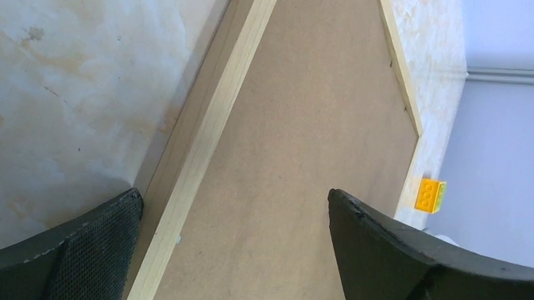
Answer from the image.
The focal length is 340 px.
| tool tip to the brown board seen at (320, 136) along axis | 10 cm |
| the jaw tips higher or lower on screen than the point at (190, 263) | higher |
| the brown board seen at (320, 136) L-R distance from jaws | 7 cm right |
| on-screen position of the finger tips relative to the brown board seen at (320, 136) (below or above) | below |
